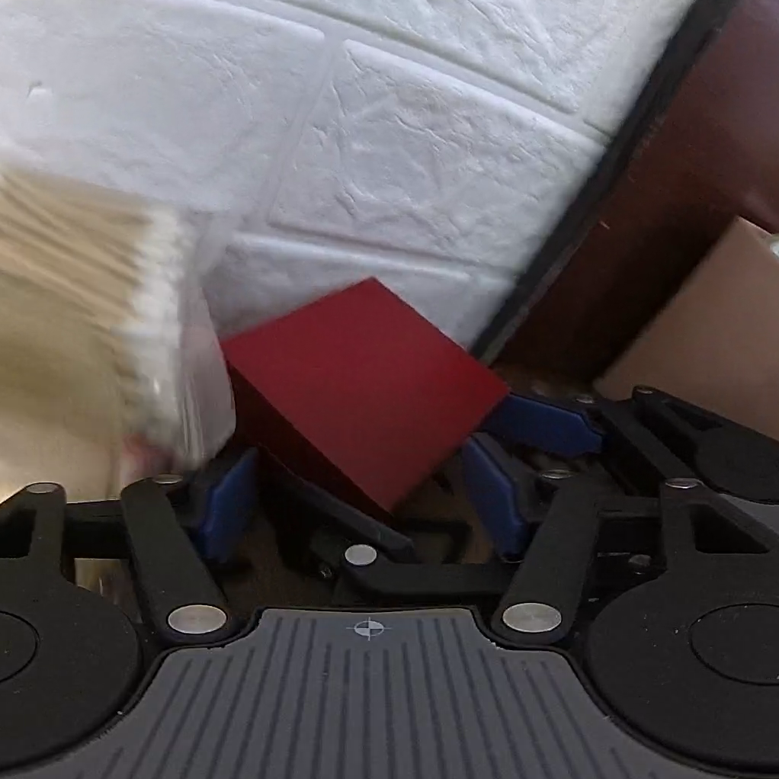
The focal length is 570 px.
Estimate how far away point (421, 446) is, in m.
0.166
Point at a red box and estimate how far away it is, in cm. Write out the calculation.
Position in the image: (351, 389)
Endpoints: (265, 323), (441, 462)
Size in pixels = √((441 - 265)² + (462 - 323)²) = 224 px
True size ≈ 6.9 cm
Depth = focal length · true size / size in pixels = 570 · 6.9 / 224 = 17.6 cm
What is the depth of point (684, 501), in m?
0.086
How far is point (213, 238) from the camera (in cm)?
18.9
